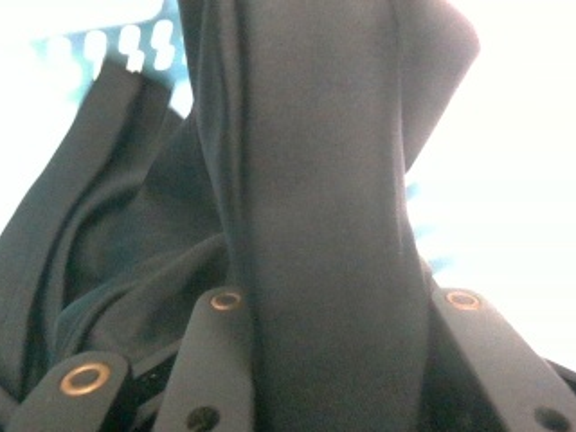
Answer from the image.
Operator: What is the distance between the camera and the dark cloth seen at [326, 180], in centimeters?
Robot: About 6.8 centimeters from the camera.
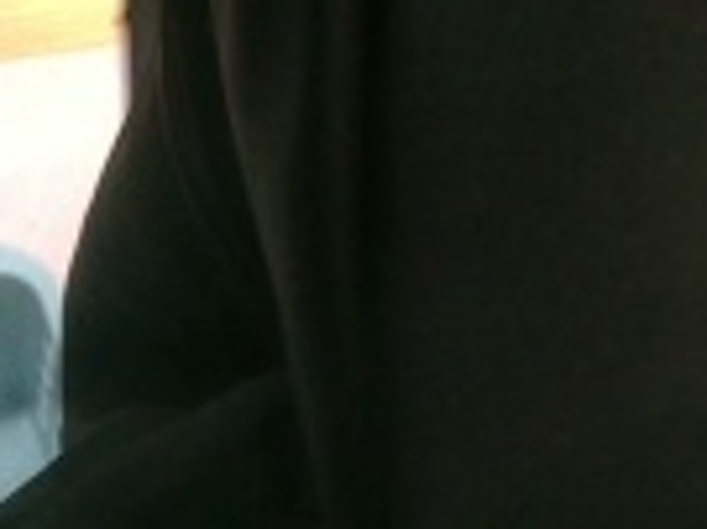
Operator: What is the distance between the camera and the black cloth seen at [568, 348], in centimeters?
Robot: About 6.2 centimeters from the camera.
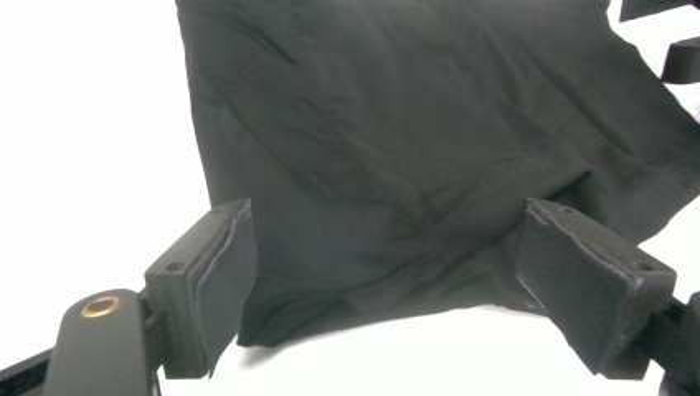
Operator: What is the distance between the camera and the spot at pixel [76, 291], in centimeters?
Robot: About 11.7 centimeters from the camera.
